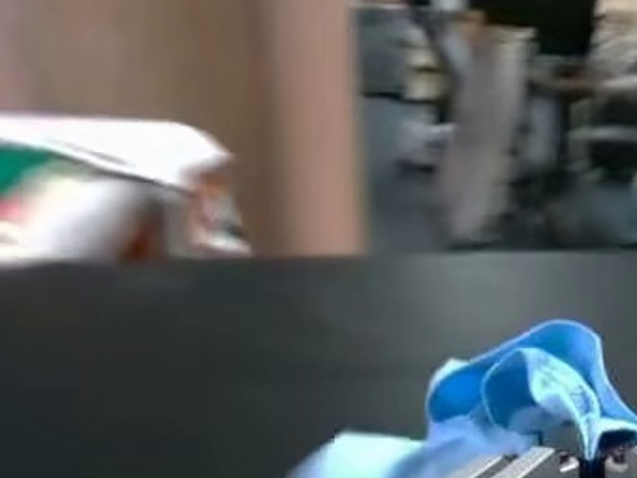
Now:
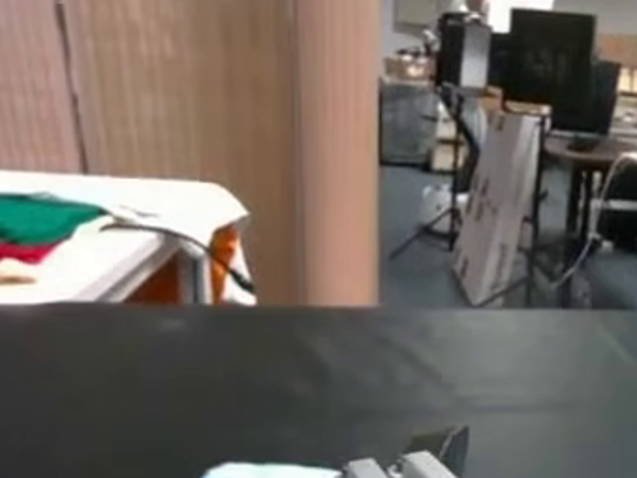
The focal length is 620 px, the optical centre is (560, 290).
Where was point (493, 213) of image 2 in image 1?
[478, 144]
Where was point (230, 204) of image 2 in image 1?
[201, 145]
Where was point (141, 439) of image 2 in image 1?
[135, 404]
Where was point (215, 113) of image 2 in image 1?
[176, 44]
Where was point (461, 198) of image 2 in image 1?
[443, 129]
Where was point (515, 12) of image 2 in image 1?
out of view
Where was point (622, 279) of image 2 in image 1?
[612, 209]
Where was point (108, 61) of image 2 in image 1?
out of view
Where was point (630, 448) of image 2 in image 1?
out of view
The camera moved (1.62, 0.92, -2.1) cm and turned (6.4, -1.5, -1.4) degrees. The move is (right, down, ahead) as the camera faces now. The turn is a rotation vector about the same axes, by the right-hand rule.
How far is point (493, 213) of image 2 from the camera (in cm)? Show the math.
In image 1: (478, 144)
Lens distortion: small
Without the rotation = (478, 144) rotated by (-6.4, 1.5, 1.4) degrees = (499, 214)
Shift in x = 499 − 493 = 6 px, too small to triangulate
Estimated depth ≈ 273.4 cm
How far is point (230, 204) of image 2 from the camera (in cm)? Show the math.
In image 1: (201, 145)
Lens distortion: small
Without the rotation = (201, 145) rotated by (-6.4, 1.5, 1.4) degrees = (232, 210)
Shift in y = 210 − 204 = 6 px, too small to triangulate
Estimated depth ≈ 105.5 cm
